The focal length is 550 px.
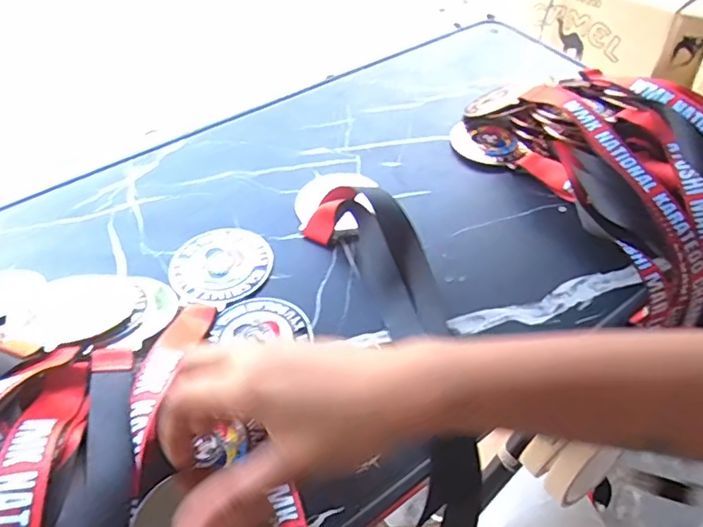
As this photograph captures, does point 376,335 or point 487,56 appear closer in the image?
point 376,335

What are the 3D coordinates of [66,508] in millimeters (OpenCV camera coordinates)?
(-139, 120, 271)

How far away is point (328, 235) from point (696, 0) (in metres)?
1.22

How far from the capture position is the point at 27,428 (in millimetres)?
295

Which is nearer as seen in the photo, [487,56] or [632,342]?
[632,342]

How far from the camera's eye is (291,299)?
1.346ft

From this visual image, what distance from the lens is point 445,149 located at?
52.5 centimetres

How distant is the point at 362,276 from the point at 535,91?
0.816ft

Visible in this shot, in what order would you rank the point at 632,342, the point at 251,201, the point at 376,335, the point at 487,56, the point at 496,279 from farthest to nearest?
the point at 487,56 > the point at 251,201 > the point at 496,279 > the point at 376,335 > the point at 632,342

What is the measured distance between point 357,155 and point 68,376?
0.31 metres

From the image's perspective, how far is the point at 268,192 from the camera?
19.43 inches

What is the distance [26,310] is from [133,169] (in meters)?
0.18

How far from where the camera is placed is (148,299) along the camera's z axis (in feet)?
1.32

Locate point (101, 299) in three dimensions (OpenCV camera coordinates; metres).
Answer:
(-0.180, 0.026, 0.400)

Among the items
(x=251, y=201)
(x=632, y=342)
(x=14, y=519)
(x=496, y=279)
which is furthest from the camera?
(x=251, y=201)

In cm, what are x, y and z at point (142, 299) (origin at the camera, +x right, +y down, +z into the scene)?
(-15.2, 2.6, 40.3)

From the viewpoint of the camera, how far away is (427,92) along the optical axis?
60.7 cm

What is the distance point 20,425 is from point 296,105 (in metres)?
0.40

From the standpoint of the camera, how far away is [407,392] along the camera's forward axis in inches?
10.42

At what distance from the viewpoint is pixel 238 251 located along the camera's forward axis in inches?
17.33

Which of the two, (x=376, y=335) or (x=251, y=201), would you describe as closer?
(x=376, y=335)

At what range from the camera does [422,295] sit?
0.40 metres

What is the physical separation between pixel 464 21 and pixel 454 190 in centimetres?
241.2
